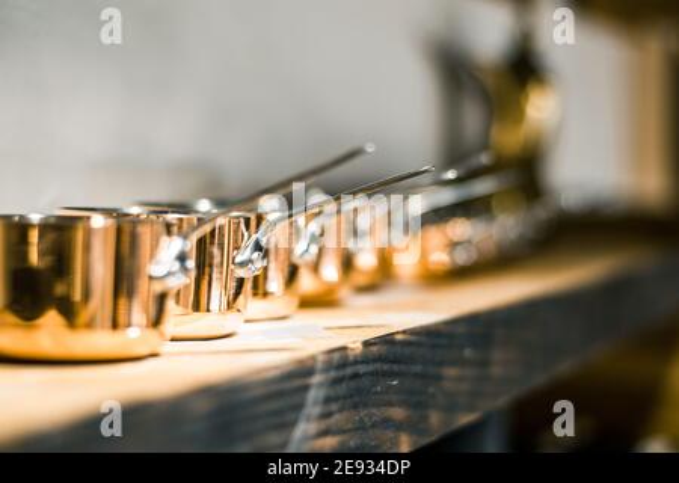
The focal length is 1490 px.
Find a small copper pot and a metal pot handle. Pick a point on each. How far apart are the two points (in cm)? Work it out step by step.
Small copper pot: pixel (208, 269), depth ≈ 79.0 cm
Metal pot handle: pixel (264, 233), depth ≈ 81.0 cm
Gap in the image plane ≈ 3.4 cm
Depth gap = 81.0 − 79.0 = 2.0 cm
Total distance = √(gap in the image plane² + depth gap²) = √(3.4² + 2.0²) = 3.9 cm
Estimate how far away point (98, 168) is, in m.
1.073
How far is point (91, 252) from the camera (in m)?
0.708
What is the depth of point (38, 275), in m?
0.709
